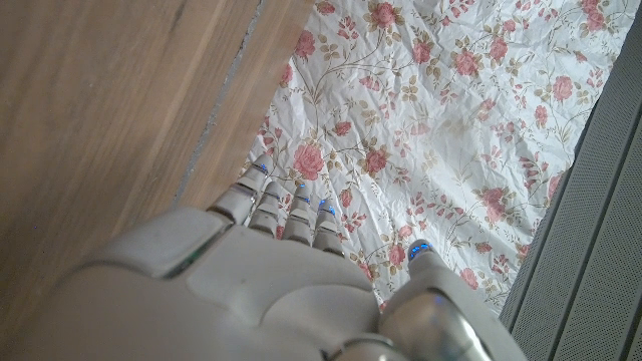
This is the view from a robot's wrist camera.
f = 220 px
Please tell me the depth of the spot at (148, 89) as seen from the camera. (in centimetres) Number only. 17.2
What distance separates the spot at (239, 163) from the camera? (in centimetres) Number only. 49.7
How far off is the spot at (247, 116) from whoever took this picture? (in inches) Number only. 16.4
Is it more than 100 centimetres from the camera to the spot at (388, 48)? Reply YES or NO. NO
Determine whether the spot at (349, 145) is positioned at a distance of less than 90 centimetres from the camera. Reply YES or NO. YES
